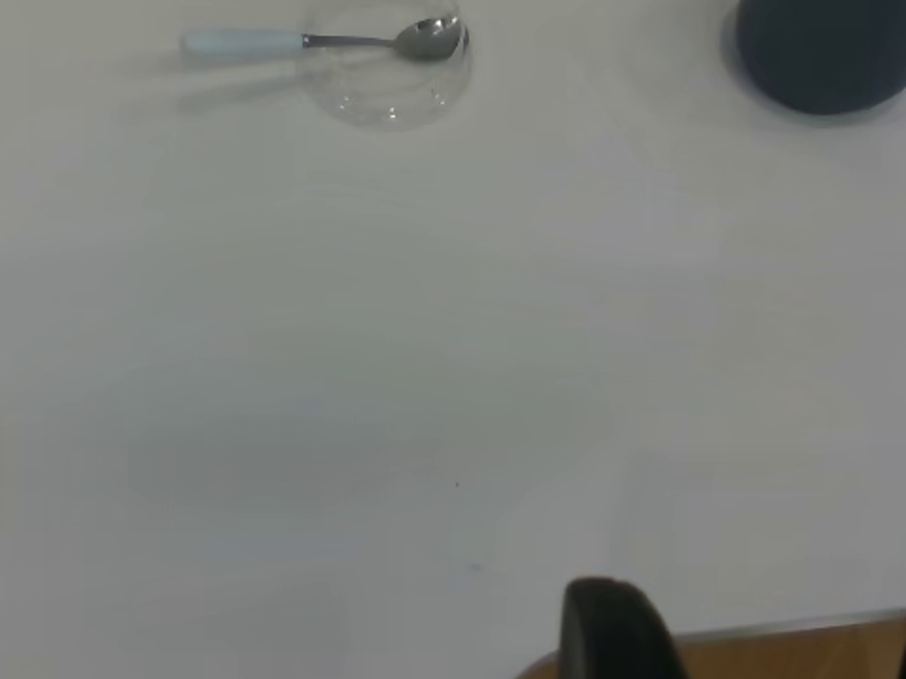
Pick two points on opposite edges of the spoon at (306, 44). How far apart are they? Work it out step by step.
Real size ≈ 14.0 cm
Endpoints: (184, 52), (462, 36)
Apparent size = √((462 − 184)² + (52 − 36)²) = 278 px
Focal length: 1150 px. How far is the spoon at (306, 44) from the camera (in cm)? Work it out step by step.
Distance from the camera = focal length × real size / apparent size = 1150 × 14.0 / 278 = 57.9 cm
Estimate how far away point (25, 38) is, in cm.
58.4
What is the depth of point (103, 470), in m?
0.493
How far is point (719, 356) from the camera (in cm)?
52.1
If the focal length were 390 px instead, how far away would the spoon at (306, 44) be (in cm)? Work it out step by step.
Distance from the camera = focal length × real size / apparent size = 390 × 14.0 / 278 = 19.6 cm
